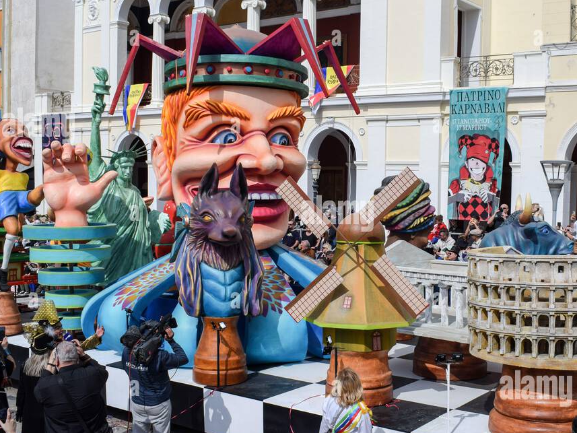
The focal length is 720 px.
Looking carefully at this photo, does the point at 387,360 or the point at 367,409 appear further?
the point at 387,360

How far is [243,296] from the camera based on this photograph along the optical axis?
6852 millimetres

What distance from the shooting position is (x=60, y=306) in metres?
8.60

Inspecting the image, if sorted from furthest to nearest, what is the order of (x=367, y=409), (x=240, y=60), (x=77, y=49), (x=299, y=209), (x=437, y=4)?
1. (x=77, y=49)
2. (x=437, y=4)
3. (x=240, y=60)
4. (x=299, y=209)
5. (x=367, y=409)

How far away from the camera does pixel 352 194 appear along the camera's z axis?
901 inches

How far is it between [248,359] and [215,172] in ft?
7.02

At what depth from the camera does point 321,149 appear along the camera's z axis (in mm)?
24904

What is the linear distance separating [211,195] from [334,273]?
1412 mm

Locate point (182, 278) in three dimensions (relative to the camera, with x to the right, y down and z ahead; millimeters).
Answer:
(-1007, 595, 6945)

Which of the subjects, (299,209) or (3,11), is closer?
(299,209)

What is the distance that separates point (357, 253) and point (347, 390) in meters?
1.83

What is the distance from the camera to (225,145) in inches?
295

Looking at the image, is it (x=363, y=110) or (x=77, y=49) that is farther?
(x=77, y=49)

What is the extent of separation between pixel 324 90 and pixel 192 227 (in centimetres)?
247

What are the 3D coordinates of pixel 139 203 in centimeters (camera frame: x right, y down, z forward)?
(-207, -18, 1017)

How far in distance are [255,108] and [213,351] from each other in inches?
99.5

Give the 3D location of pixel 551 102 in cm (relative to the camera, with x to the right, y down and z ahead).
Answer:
(593, -259, 1598)

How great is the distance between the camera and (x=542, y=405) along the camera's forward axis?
5.17 meters

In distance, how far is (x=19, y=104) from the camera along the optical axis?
31.0 meters

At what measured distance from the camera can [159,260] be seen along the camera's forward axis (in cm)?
857

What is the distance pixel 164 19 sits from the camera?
24.4 meters

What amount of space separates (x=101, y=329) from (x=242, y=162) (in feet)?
7.10

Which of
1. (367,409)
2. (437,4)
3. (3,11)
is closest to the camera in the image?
(367,409)
